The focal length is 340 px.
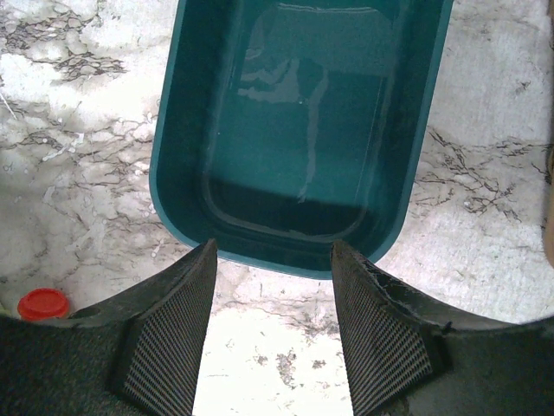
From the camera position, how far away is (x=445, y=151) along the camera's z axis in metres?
0.26

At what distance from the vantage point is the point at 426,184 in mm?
261

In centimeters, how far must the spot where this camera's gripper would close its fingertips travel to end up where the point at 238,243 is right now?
9.5

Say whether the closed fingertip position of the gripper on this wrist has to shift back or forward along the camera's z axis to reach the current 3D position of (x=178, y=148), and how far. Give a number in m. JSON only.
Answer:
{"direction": "forward", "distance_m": 0.092}

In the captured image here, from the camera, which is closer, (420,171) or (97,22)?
(420,171)

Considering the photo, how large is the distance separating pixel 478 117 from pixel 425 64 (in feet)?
0.26

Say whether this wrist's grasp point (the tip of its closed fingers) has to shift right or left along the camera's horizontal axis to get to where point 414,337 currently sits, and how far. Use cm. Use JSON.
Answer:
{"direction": "right", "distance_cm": 3.0}

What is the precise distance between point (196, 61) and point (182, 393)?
215 mm

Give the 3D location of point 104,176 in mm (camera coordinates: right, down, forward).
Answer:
(-154, -30, 298)

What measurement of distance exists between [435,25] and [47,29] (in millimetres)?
321

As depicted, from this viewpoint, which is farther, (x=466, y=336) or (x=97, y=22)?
(x=97, y=22)

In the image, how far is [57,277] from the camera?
307 mm

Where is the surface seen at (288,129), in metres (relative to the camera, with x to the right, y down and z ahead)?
(0.008, -0.064, 0.270)

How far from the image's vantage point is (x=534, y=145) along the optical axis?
9.80 inches

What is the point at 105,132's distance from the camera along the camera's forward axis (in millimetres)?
296

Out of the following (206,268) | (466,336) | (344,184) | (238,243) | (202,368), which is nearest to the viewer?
(466,336)

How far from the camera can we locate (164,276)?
10.1 cm

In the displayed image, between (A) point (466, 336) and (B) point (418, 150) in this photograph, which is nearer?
(A) point (466, 336)

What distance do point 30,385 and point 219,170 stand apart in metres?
0.24

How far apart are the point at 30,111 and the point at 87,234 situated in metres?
0.12

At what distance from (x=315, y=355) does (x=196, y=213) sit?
0.15 m

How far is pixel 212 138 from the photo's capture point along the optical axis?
276 mm

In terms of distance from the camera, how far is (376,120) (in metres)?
0.26

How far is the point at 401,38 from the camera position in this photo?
0.25 m

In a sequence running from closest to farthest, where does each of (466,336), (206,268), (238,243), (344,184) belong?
1. (466,336)
2. (206,268)
3. (238,243)
4. (344,184)

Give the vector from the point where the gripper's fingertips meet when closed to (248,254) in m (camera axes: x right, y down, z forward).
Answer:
(-0.014, 0.011, 0.071)

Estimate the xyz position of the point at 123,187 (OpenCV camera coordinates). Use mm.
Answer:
(-136, -19, 295)
